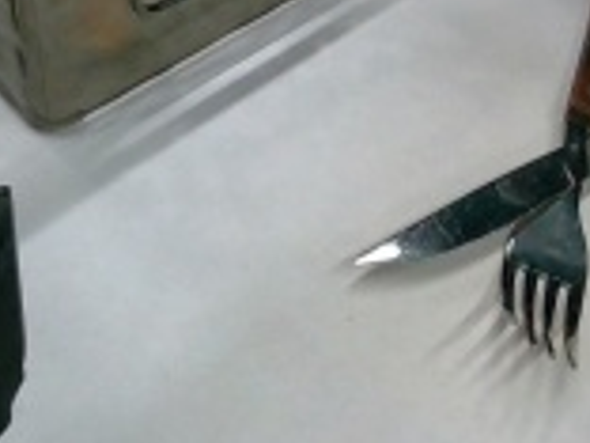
How far away from the viewer does the knife near x=520, y=191 sit, in inches?
=> About 9.9 inches.
How far away does the fork near x=576, y=157 sit from the point where this was shot, in inches?
=> About 10.4 inches.
depth of pixel x=448, y=70
Answer in inches.
=> About 11.5 inches.
